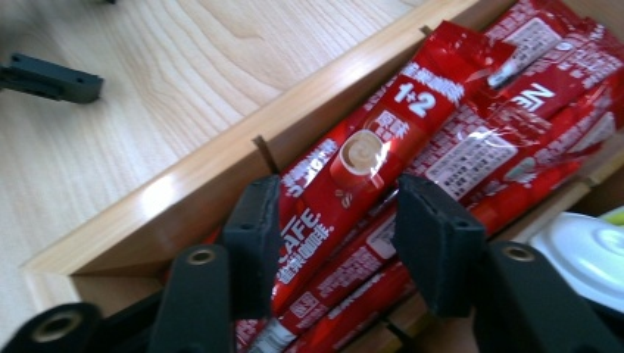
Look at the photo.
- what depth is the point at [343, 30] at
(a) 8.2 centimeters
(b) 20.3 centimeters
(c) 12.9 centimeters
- (b)
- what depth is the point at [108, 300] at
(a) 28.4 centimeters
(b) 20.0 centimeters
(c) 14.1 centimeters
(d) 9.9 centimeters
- (d)
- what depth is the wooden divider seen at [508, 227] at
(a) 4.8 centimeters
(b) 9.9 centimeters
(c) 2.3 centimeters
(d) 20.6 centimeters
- (b)
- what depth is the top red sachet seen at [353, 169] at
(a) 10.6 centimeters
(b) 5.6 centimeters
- (a)
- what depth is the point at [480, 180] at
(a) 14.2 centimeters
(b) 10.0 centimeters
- (b)
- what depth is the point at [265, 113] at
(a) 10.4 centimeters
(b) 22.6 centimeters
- (a)
